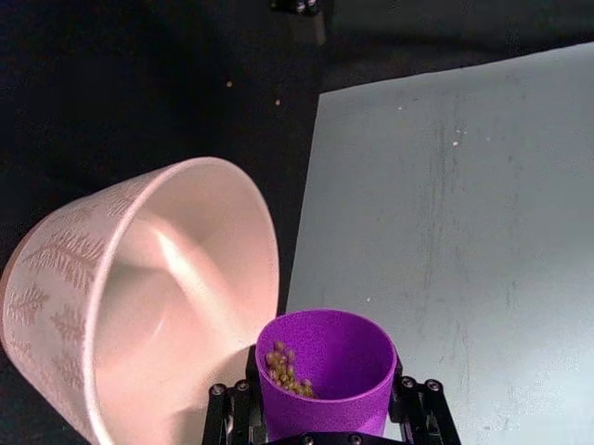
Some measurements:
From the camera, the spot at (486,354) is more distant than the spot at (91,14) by forty-one centimetres.
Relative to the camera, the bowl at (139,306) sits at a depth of twenty-one centimetres.
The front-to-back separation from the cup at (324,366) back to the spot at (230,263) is six centimetres.
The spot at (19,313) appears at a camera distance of fourteen centimetres.
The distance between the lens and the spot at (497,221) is sixty-six centimetres.
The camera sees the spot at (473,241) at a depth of sixty-six centimetres.
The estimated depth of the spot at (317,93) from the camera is fifty centimetres.
